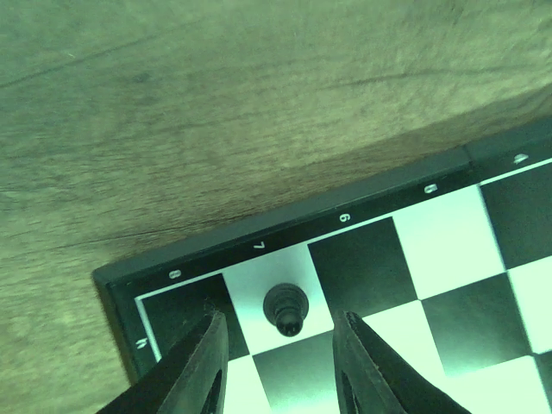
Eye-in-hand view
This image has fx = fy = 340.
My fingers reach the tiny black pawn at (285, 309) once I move 0.1 inches right, 0.0 inches up and 0.4 inches forward.
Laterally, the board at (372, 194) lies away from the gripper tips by 1.3 inches right.
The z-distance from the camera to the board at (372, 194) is 4.7 inches.
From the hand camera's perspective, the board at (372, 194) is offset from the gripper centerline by 1.0 inches up.
